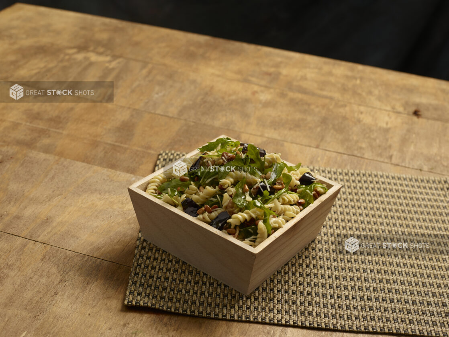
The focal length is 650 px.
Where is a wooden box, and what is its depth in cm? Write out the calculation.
Position in the image: (223, 245)
Edges: (142, 230), (313, 239)
Size in the image = √((313 - 142)² + (239 - 230)²) = 171 px
Real size ≈ 21.2 cm
Depth = focal length · real size / size in the image = 650 · 21.2 / 171 = 80.6 cm
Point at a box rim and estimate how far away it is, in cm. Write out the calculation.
Position in the image: (221, 233)
Edges: (128, 188), (338, 192)
Size in the image = √((338 - 128)² + (192 - 188)²) = 210 px
Real size ≈ 25.9 cm
Depth = focal length · real size / size in the image = 650 · 25.9 / 210 = 80.2 cm
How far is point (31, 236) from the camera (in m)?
0.89
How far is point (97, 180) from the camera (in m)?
0.99
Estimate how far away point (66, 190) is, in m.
0.97
